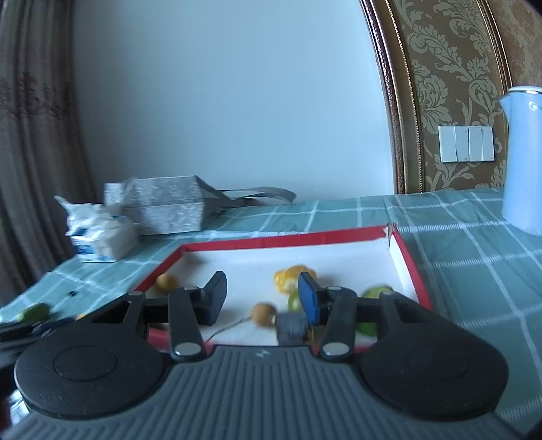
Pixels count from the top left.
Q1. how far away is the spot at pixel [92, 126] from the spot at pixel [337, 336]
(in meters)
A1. 1.240

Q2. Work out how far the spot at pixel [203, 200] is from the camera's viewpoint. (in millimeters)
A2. 509

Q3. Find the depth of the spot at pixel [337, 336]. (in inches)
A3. 2.4

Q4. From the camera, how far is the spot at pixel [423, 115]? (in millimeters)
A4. 474

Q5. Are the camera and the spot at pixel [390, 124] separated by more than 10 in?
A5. yes

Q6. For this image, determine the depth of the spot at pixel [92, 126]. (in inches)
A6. 35.9

